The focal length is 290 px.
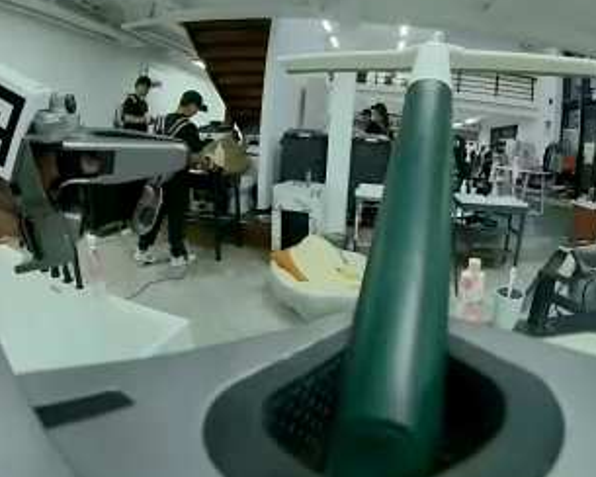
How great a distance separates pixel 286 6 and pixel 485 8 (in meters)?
2.251

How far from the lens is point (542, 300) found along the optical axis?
658 millimetres

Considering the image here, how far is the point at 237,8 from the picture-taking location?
2794 millimetres

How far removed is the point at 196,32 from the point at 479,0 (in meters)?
3.763

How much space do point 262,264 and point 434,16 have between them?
318.6 cm

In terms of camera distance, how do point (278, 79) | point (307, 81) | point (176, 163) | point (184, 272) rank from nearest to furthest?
point (176, 163)
point (184, 272)
point (278, 79)
point (307, 81)

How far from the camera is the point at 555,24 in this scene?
6.056 feet

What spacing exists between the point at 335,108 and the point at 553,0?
261.6 centimetres

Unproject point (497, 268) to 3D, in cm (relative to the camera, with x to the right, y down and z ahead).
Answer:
(211.2, 43.8, 278.7)

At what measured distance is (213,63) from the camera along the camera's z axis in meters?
4.068

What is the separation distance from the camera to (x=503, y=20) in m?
2.056

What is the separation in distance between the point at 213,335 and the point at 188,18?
3.494 meters

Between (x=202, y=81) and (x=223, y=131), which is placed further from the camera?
(x=202, y=81)

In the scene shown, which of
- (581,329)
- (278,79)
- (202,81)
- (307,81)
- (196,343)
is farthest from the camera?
(202,81)

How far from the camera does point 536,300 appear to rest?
67.7 cm

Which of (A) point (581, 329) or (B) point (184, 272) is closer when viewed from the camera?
(A) point (581, 329)

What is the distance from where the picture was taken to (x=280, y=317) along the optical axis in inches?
88.86

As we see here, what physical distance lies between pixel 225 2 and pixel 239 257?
286.6 cm

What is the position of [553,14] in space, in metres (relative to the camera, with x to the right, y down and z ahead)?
(2.622, -2.303, 1.719)

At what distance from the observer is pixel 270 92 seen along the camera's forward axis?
322.4 centimetres

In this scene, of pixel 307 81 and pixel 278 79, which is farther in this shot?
pixel 307 81

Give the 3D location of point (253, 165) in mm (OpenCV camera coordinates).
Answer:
(-606, -924, 3857)

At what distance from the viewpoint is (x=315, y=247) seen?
2578 millimetres
